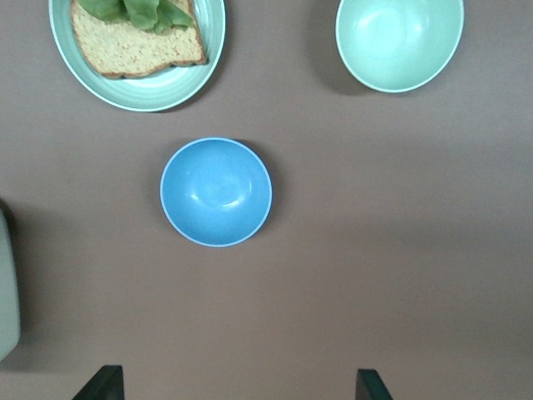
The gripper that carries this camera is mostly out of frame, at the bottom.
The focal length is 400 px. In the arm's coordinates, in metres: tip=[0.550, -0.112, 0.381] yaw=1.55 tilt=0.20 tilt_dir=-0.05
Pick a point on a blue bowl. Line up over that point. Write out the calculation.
Blue bowl: pixel (215, 185)
Going straight down, the gripper lands at: (258, 210)
Offset right in the image ≈ -0.057 m
Offset up in the image ≈ 0.028 m
Image right, in the arm's axes = (cos(yaw), sin(yaw)) = (cos(1.55), sin(1.55)) = (0.021, 1.000)
Image up, in the arm's axes = (-sin(yaw), cos(yaw)) = (-1.000, 0.021)
Move = offset right * image right + offset up * image up = -0.057 * (0.021, 1.000) + 0.028 * (-1.000, 0.021) = (-0.029, -0.056) m
Target = tip + move = (0.550, -0.112) + (-0.029, -0.056) = (0.521, -0.168) m
Distance to move = sqrt((-0.029)^2 + (-0.056)^2) = 0.063 m
Lined up to begin with (within 0.02 m)? 0.063 >= 0.02, so no
